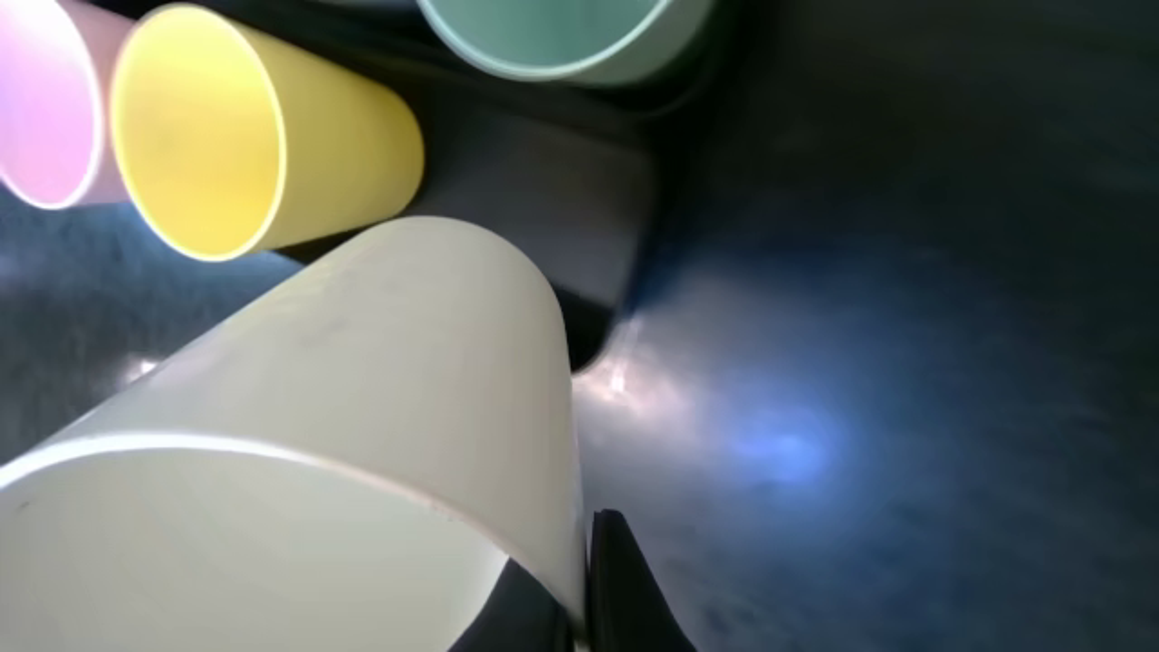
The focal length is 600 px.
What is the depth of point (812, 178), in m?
0.190
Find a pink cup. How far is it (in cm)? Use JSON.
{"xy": [62, 37], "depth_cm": 20.3}
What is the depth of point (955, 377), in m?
0.189
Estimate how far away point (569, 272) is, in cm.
22.8
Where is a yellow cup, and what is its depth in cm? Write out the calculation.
Pixel: (214, 151)
Endpoints: (208, 259), (300, 51)
Span in the image = √((300 − 208)² + (259 − 51)²) = 227 px
Actual span ≈ 6.9 cm
Depth = focal length × actual span / span in the image = 600 × 6.9 / 227 = 18.2 cm
